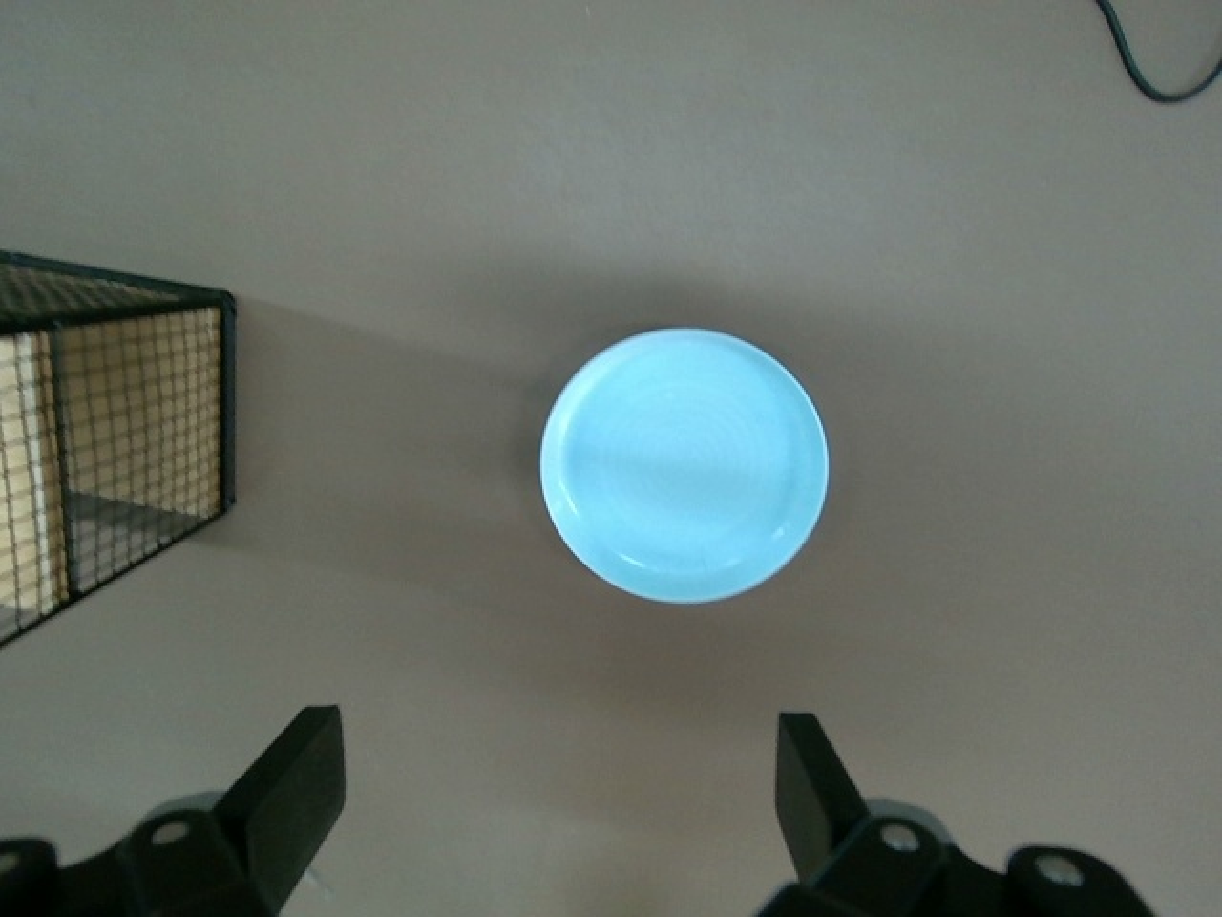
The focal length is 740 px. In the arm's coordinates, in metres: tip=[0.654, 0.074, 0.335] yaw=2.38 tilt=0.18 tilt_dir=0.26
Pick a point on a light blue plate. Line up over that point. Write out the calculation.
Light blue plate: at (684, 447)
Going straight down, the gripper lands at: (643, 415)
Offset right in the picture ~ 0.028 m
Offset up in the picture ~ -0.022 m
Picture right, in the arm's axes = (cos(yaw), sin(yaw)) = (cos(2.38), sin(2.38)) = (-0.724, 0.690)
Picture up, in the arm's axes = (-sin(yaw), cos(yaw)) = (-0.690, -0.724)
Move = offset right * picture right + offset up * picture up = 0.028 * (-0.724, 0.690) + (-0.022) * (-0.690, -0.724) = (-0.005, 0.035) m
Goal = tip + move = (0.654, 0.074) + (-0.005, 0.035) = (0.649, 0.109) m
Distance to move = sqrt((-0.005)**2 + 0.035**2) = 0.035 m
Lined up before the move (within 0.02 m)? 0.035 >= 0.02, so no
